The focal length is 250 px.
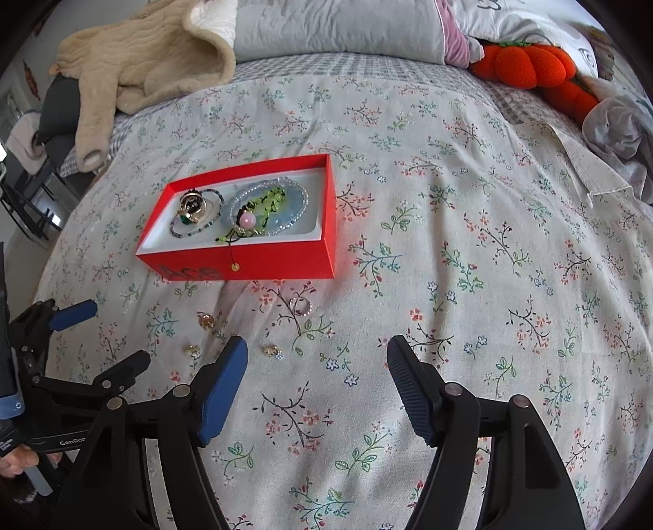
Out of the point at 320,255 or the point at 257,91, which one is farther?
the point at 257,91

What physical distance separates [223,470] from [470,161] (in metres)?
0.42

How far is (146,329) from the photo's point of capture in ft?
0.68

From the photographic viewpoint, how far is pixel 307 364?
17.6 cm

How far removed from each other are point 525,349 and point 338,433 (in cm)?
16.6

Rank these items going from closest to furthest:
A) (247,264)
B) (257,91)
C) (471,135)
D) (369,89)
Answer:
(247,264) → (471,135) → (369,89) → (257,91)

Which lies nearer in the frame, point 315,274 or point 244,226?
point 244,226

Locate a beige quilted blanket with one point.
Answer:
(147, 61)

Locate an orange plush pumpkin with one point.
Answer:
(526,65)

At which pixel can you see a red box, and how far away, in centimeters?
(286, 260), 18.2 centimeters

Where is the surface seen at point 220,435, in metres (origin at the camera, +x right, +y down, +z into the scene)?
(-0.073, 0.119, 0.149)

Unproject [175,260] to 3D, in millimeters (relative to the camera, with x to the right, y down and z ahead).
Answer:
(-124, -13, 192)

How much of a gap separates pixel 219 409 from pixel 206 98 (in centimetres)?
53.7

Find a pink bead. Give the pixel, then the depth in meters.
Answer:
(248, 220), 0.167 meters

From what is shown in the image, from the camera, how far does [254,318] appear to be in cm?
19.6

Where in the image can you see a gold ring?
(205, 320)

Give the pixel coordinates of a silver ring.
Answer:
(300, 307)

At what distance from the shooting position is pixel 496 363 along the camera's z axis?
5.96 inches

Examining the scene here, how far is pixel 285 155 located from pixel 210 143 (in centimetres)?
18.4

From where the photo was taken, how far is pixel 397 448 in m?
0.14

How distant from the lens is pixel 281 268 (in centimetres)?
19.3

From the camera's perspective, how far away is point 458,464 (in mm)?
42

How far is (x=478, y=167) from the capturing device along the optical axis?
0.834 feet
